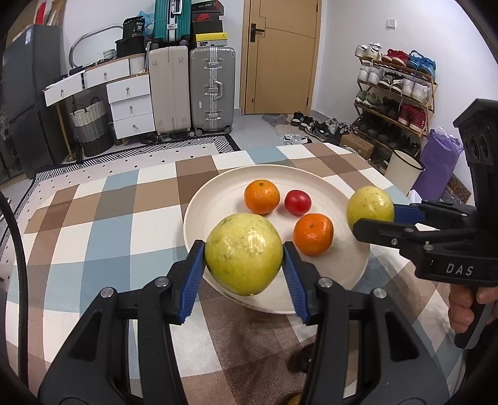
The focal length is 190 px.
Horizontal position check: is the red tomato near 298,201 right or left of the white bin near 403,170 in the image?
left
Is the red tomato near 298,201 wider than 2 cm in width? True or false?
true
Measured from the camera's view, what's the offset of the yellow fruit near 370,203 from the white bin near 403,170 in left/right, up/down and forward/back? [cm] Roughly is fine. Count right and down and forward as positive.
-85, 15, -70
